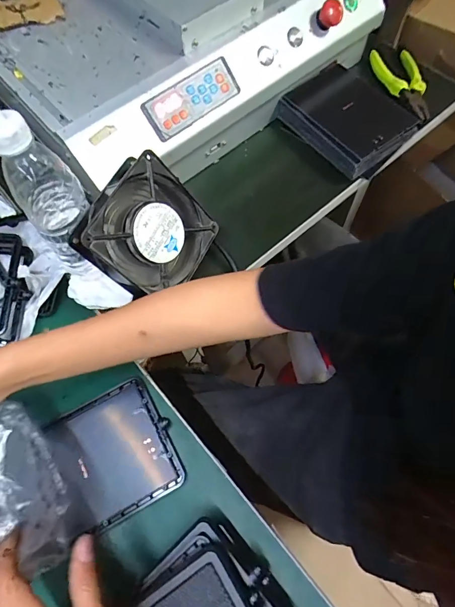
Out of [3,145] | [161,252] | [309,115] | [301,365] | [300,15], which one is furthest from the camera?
[301,365]

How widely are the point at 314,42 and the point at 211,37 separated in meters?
0.130

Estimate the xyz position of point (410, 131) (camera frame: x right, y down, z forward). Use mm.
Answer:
(228, -214, 467)

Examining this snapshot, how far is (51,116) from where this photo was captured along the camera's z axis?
0.391 meters

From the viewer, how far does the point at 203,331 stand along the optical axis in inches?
13.23

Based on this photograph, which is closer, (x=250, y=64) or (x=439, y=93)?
(x=250, y=64)

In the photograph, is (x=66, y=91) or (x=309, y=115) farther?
(x=309, y=115)

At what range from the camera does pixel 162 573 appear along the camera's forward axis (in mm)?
298

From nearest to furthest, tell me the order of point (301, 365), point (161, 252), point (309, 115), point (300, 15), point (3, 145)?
point (3, 145) → point (161, 252) → point (300, 15) → point (309, 115) → point (301, 365)

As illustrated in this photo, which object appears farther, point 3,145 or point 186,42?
point 186,42

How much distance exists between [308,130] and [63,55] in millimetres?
305

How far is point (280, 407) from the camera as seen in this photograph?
0.513 m

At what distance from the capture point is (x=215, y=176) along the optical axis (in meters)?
0.494

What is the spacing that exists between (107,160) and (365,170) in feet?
1.011

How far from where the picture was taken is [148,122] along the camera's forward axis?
0.405 m

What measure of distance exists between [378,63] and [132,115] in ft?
1.193

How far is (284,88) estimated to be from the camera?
1.562ft

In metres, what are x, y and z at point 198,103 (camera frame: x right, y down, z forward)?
(-0.033, -0.223, 0.419)

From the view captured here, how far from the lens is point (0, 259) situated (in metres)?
0.450

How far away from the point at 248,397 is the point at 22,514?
0.301 meters

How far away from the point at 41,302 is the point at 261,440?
318 mm

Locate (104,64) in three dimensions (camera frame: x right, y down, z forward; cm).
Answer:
(-13.6, -26.6, 41.7)

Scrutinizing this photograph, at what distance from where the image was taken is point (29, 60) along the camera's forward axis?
0.427 meters
